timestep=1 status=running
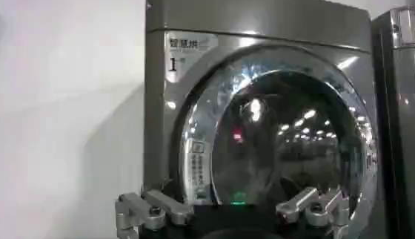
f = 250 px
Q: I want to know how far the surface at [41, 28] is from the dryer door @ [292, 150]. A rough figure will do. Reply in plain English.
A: The distance from the surface at [41, 28] to the dryer door @ [292, 150] is 136 cm.
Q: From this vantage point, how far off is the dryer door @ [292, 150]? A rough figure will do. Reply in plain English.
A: The estimated depth of the dryer door @ [292, 150] from the camera is 62 cm.
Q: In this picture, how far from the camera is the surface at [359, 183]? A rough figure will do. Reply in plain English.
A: The range from the camera to the surface at [359, 183] is 59 cm.
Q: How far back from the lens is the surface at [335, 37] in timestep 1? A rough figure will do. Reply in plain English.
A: The estimated depth of the surface at [335, 37] in timestep 1 from the camera is 70 cm.
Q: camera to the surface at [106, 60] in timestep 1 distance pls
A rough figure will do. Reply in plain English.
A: Looking through the camera, the surface at [106, 60] in timestep 1 is about 133 cm away.
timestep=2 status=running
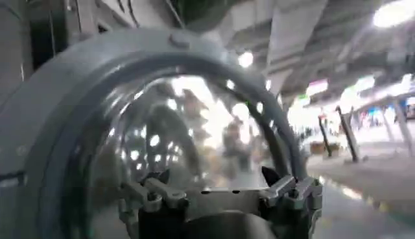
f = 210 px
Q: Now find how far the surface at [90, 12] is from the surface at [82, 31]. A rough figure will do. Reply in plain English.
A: The estimated distance from the surface at [90, 12] to the surface at [82, 31] is 7 cm.
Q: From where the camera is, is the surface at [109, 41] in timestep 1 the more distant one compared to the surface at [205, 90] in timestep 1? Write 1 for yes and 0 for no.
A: 1
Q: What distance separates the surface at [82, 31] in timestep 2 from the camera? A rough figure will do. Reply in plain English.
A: The camera sees the surface at [82, 31] in timestep 2 at a depth of 45 cm.
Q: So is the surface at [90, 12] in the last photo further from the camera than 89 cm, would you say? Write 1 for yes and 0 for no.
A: 0
